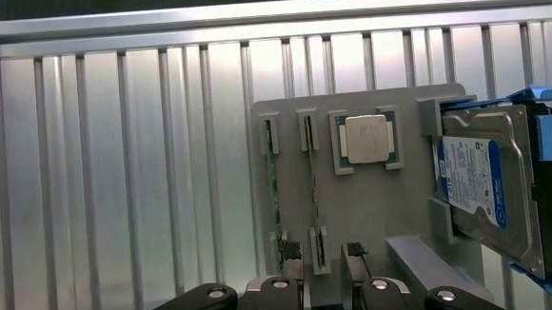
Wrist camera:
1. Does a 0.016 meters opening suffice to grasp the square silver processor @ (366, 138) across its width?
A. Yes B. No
B. No
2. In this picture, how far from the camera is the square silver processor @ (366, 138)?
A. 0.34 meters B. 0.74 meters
A. 0.34 meters
